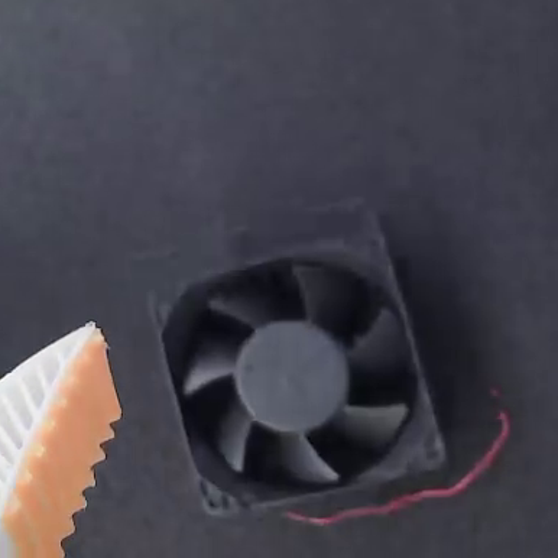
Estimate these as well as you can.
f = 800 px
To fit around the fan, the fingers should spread 3.5 inches.
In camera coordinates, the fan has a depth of 11.4 inches.
